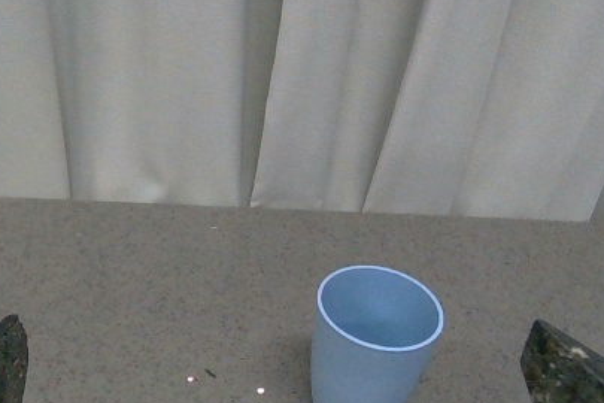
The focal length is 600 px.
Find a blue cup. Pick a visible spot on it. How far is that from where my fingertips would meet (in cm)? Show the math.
Where the fingertips would meet: at (276, 336), depth ≈ 10.2 cm
Blue cup: at (375, 348), depth ≈ 33.7 cm
Forward = object depth - fingertip depth = 33.7 - 10.2 = 23.5 cm
Right of the fingertips ≈ 8.0 cm
Down from the fingertips ≈ 5.0 cm
Total distance = sqrt(forward^2 + right^2 + down^2) = sqrt(23.5^2 + 8.0^2 + 5.0^2) = 25.3 cm
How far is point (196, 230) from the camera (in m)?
0.615
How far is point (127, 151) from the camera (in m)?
0.632
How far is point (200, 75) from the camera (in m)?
0.574
